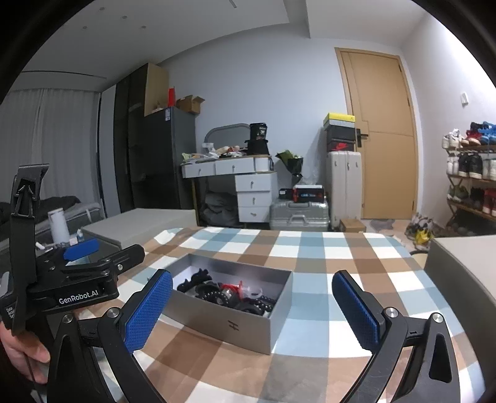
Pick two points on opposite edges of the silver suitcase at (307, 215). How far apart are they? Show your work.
Real size ≈ 46.8 cm
Edge pixels: (270, 215), (329, 216)
Apparent size = sqrt((329 - 270)^2 + (216 - 215)^2) = 59 px
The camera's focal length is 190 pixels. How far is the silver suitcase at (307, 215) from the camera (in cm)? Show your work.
Depth = focal length * real size / apparent size = 190 * 46.8 / 59 = 150.7 cm
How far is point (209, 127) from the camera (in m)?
2.187
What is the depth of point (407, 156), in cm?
160.8
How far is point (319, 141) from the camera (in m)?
1.898
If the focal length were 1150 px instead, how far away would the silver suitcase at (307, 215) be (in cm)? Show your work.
Depth = focal length * real size / apparent size = 1150 * 46.8 / 59 = 912.2 cm
